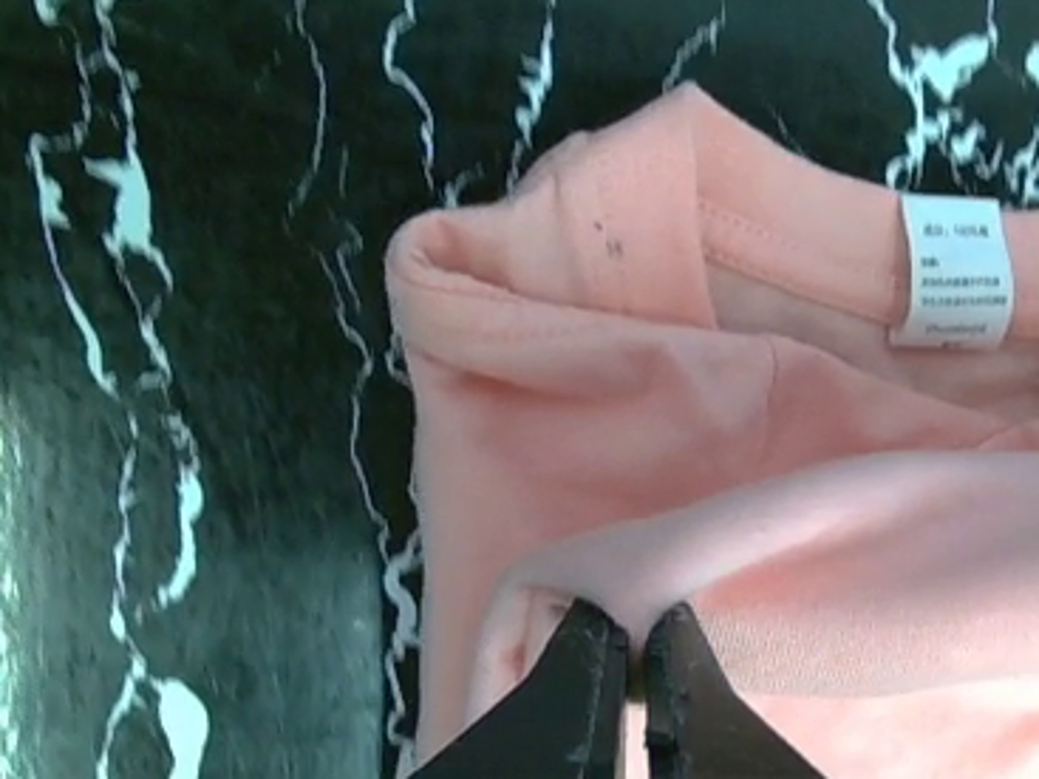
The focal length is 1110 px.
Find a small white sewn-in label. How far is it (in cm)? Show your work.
Location: (963, 281)
Endpoints: (951, 344), (960, 200)
Apparent size = sqrt((960 - 951)**2 + (344 - 200)**2) = 144 px
Real size ~ 3.0 cm
Depth = focal length * real size / apparent size = 1110 * 3.0 / 144 = 23.1 cm
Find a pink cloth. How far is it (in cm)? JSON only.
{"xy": [995, 579], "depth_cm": 16.2}
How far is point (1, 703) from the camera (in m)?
0.202
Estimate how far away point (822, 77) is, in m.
0.229
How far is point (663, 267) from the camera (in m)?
0.201
